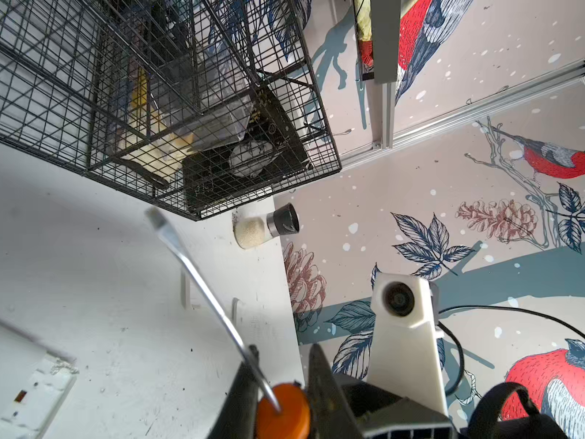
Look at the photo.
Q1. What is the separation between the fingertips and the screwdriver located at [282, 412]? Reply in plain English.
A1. From the end effector fingertips to the screwdriver located at [282, 412] it is 2.8 cm.

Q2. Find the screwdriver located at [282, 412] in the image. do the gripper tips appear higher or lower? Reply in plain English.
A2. The gripper tips are higher in the image.

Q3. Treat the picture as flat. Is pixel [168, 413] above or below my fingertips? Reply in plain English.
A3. In the picture, pixel [168, 413] is below the fingertips.

